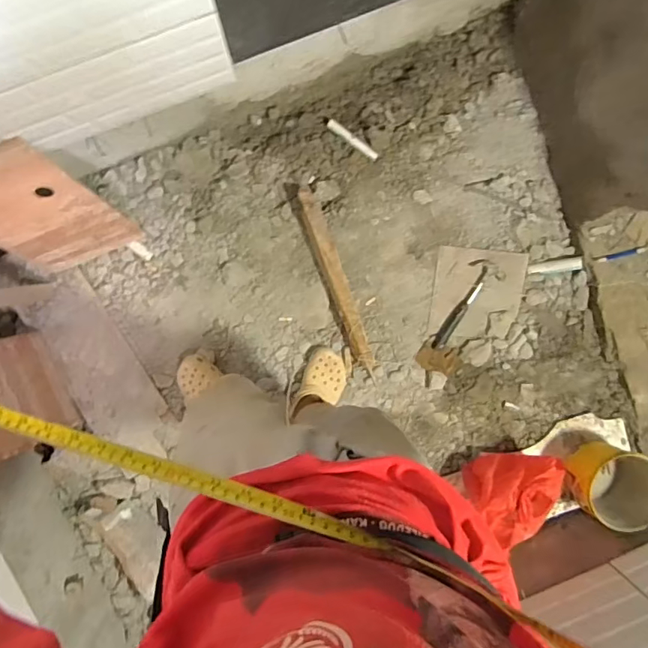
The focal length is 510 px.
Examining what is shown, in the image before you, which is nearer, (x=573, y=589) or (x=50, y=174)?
(x=50, y=174)

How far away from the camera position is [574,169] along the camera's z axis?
1.244 metres

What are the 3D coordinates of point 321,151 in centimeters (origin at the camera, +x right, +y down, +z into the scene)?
(-0.4, -43.1, 132.3)

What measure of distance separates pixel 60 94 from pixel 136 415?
78.6cm

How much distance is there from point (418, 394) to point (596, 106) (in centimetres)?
80.1

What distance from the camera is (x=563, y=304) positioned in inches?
55.73

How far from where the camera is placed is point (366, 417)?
0.900 metres

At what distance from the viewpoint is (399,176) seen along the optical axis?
1330mm

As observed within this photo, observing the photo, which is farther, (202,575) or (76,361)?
(76,361)

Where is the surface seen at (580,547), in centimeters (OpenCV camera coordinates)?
(68.8, 59.9, 130.7)

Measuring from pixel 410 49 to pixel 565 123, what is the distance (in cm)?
42.1

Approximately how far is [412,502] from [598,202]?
1042 millimetres

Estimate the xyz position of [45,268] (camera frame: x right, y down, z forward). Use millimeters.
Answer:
(-679, -134, 1294)

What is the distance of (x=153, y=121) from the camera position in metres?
1.230

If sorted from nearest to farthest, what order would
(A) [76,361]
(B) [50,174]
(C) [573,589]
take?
(B) [50,174], (C) [573,589], (A) [76,361]

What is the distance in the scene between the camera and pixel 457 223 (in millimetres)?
1363

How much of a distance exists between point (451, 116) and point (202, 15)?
779mm

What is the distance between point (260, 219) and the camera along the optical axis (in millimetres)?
1319

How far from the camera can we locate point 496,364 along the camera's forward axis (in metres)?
1.419

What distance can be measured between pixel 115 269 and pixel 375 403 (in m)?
0.763

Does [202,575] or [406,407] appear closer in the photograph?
[202,575]

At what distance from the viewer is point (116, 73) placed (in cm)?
85.1

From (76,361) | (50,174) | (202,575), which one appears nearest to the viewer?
(202,575)
